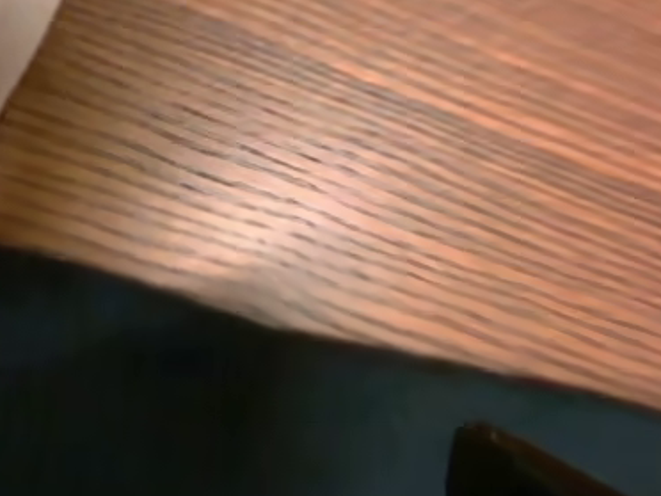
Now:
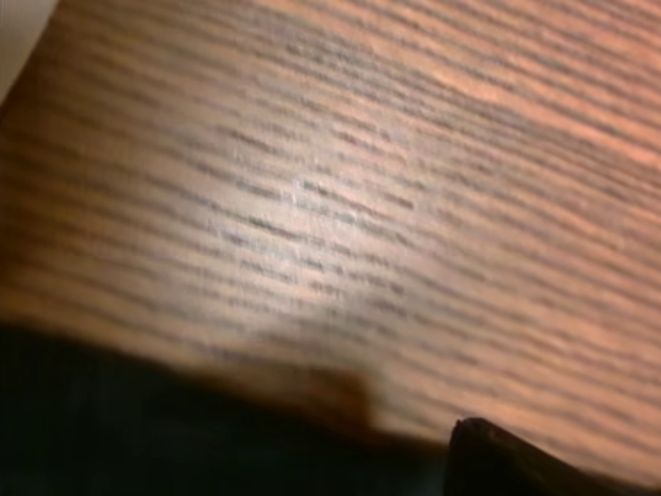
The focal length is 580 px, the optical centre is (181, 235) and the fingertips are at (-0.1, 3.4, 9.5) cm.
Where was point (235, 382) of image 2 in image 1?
[189, 293]
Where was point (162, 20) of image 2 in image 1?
[130, 25]
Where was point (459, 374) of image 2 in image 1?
[356, 287]
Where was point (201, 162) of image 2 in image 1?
[162, 130]
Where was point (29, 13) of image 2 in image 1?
[35, 17]
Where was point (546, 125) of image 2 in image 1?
[418, 101]
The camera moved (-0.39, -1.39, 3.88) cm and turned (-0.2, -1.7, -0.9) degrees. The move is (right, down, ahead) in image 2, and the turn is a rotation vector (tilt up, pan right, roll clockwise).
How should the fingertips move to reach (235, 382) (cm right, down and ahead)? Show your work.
Match in image 1: (189, 293)
Lens distortion: small
With the camera's turn undone = (189, 293) rotated by (0.2, 1.7, 0.9) degrees = (205, 291)
Disparity in y = 291 - 382 = -91 px
Pixels from centre = 291 - 235 = 56 px
Depth = (focal length * move down - pixels from centre * move ahead) / disparity = (580 * (-1.39) - 56 * 3.88) / (-91) = (-806.2 - 217.28) / (-91) = -1023.48 / (-91) = 11.2 cm
Right of the camera = (x - centre x) * depth / focal length = (235 - 181) * 11.2 / 580 = 1.0 cm
Down from the camera = (y - centre y) * depth / focal length = (382 - 235) * 11.2 / 580 = 2.8 cm
From the fingertips = (right, down, depth) - fingertips = (1.0, 2.8, 11.2) - (-0.1, 3.4, 9.5) = (1.1, -0.6, 1.7) cm
If I closed now, would that point be between the fingertips? no
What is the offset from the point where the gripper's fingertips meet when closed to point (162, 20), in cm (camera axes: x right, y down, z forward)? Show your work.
Match in image 1: (130, 25)
Lens distortion: small
With the camera's turn undone = (130, 25) rotated by (0.2, 1.7, 0.9) degrees = (151, 23)
Disparity in x = 151 - 162 = -11 px
Pixels from centre = 151 - 181 = -30 px
Depth = (focal length * move right - pixels from centre * move ahead) / disparity = (580 * (-0.39) - (-30) * 3.88) / (-11) = (-226.2 - (-116.4)) / (-11) = -109.8 / (-11) = 10.0 cm
Right of the camera = (x - centre x) * depth / focal length = (162 - 181) * 10.0 / 580 = -0.3 cm
Down from the camera = (y - centre y) * depth / focal length = (20 - 235) * 10.0 / 580 = -3.7 cm
From the fingertips = (right, down, depth) - fingertips = (-0.3, -3.7, 10.0) - (-0.1, 3.4, 9.5) = (-0.2, -7.1, 0.5) cm
If I closed now, would that point be between the fingertips? no
